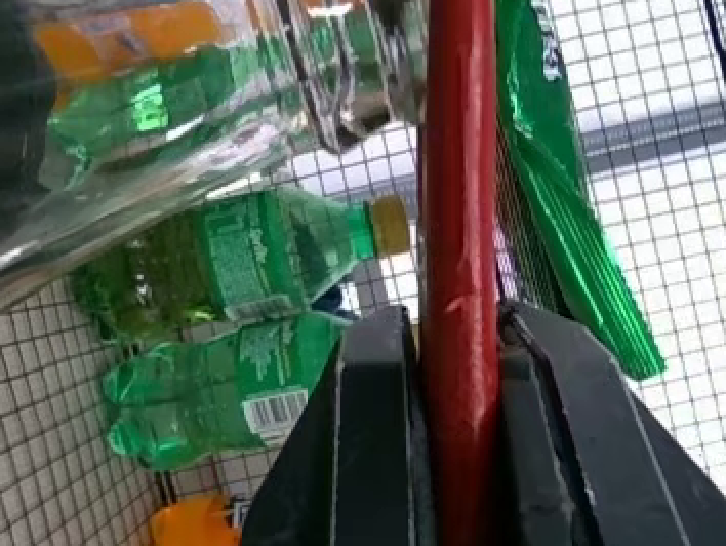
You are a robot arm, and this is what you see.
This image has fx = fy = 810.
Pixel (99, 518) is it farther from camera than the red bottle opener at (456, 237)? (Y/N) Y
